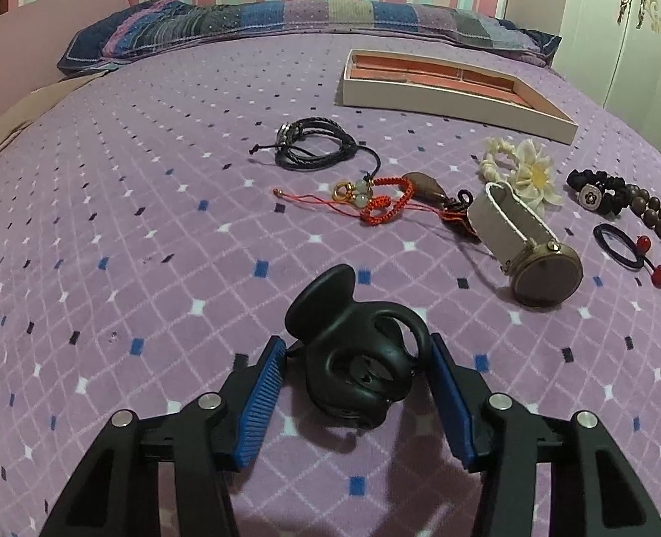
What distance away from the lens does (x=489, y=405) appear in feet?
0.219

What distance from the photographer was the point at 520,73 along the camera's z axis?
2.135ft

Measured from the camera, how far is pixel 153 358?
12.2 cm

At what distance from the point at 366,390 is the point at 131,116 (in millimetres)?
483

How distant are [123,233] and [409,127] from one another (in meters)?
0.284

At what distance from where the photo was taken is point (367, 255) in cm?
16.6

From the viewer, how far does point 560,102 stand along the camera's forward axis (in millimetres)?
477

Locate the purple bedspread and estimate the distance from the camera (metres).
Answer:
[152, 247], 0.166 metres

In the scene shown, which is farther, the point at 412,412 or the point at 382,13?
the point at 382,13

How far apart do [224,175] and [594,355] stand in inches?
10.51

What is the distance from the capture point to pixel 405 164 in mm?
236

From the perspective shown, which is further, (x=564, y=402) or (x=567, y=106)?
(x=567, y=106)

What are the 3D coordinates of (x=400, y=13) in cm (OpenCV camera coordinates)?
(23.6, -94.1, 84.0)

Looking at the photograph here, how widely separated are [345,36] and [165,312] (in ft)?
3.490

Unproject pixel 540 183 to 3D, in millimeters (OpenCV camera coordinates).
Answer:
(163, -67, 196)

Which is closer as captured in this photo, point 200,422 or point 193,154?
point 200,422

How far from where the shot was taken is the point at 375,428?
4.36 inches

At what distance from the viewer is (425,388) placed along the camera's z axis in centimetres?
11.8
